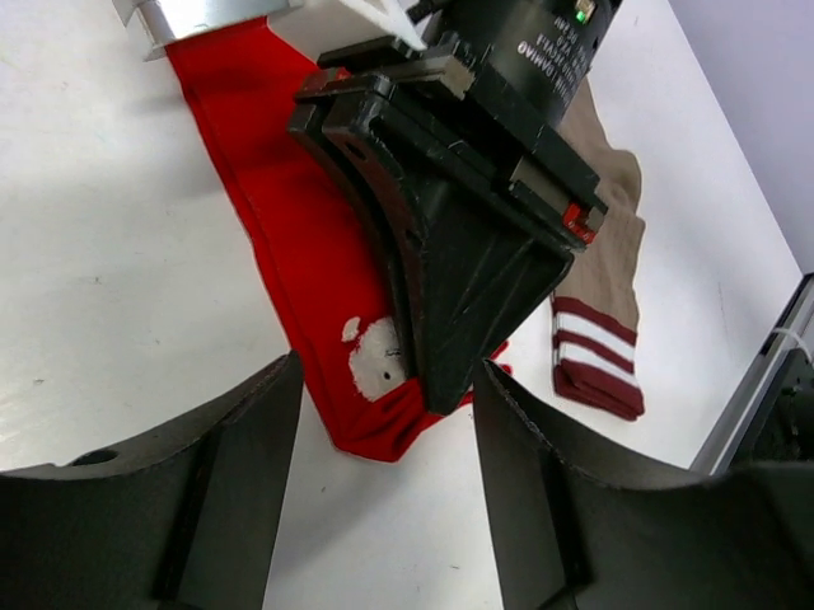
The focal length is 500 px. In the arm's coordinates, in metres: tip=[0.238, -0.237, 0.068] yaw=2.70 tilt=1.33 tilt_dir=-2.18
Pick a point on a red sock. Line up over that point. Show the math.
Red sock: pixel (307, 243)
Spot straight below the gripper: (310, 397)
Error right in the image: about -0.009 m
Error up in the image: about 0.062 m
Image right, in the arm's axes = (cos(yaw), sin(yaw)) = (cos(2.70), sin(2.70)) = (-0.904, 0.427)
Image up, in the arm's axes = (-sin(yaw), cos(yaw)) = (-0.427, -0.904)
Move = error right * image right + error up * image up = -0.009 * (-0.904, 0.427) + 0.062 * (-0.427, -0.904) = (-0.018, -0.060) m
New position = tip + move = (0.238, -0.237) + (-0.018, -0.060) = (0.220, -0.297) m
Length of the move = sqrt((-0.018)^2 + (-0.060)^2) = 0.063 m
Lined up already (within 0.02 m)? 0.063 >= 0.02, so no
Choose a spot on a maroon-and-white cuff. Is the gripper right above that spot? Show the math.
Maroon-and-white cuff: pixel (597, 362)
Spot straight below the gripper: (310, 397)
Error right in the image: about 0.173 m
Error up in the image: about 0.042 m
Image right, in the arm's axes = (cos(yaw), sin(yaw)) = (cos(2.70), sin(2.70)) = (-0.904, 0.427)
Image up, in the arm's axes = (-sin(yaw), cos(yaw)) = (-0.427, -0.904)
Move = error right * image right + error up * image up = 0.173 * (-0.904, 0.427) + 0.042 * (-0.427, -0.904) = (-0.174, 0.036) m
New position = tip + move = (0.238, -0.237) + (-0.174, 0.036) = (0.064, -0.201) m
Length of the move = sqrt((-0.174)^2 + 0.036^2) = 0.178 m
Lined up (within 0.02 m)? 0.178 >= 0.02, so no
